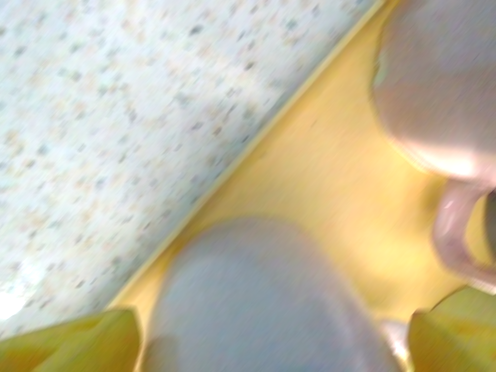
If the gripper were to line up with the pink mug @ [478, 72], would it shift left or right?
Right, no doubt.
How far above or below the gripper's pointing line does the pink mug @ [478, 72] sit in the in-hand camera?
Estimate: 0.063 m up.
